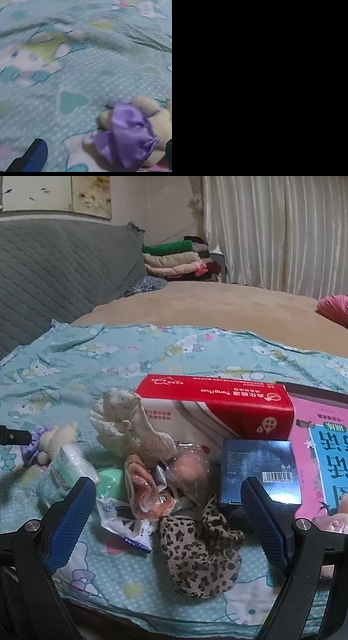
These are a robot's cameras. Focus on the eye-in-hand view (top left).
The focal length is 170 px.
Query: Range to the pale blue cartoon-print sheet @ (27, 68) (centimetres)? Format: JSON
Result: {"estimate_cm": 16.7}
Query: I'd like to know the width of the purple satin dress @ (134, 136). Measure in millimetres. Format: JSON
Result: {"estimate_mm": 45}
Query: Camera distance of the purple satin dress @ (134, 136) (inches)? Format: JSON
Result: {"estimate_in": 5.1}
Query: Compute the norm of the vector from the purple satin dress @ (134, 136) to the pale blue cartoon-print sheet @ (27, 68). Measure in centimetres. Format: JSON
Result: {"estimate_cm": 13.1}
